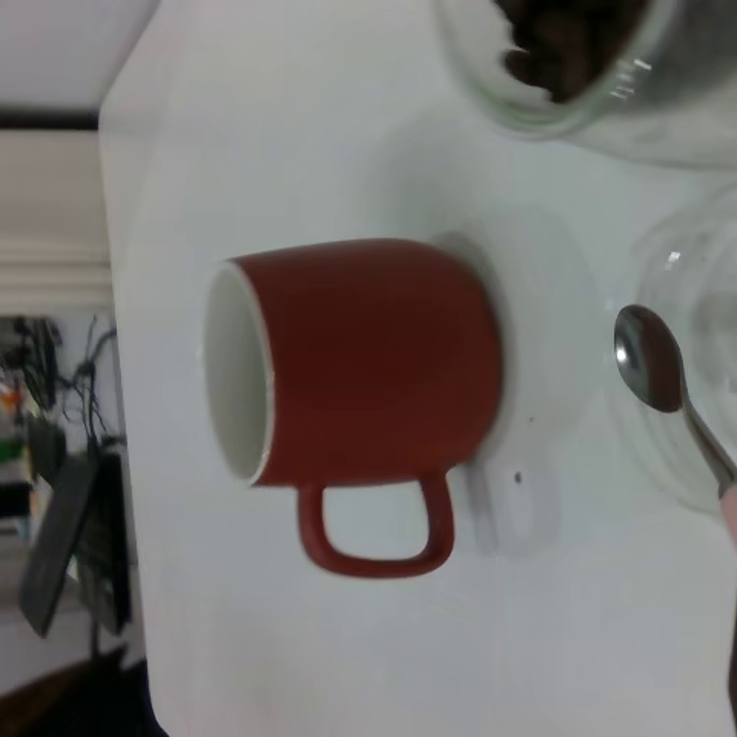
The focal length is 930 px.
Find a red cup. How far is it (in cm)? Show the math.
Position in the image: (352, 352)
Edges: (353, 241), (353, 575)
Apparent span = 575 - 241 = 334 px
Real span ~ 11.7 cm
Depth = focal length * real span / apparent span = 930 * 11.7 / 334 = 32.6 cm
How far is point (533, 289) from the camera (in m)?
0.320
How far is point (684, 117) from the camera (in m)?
0.254
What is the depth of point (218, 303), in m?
0.339
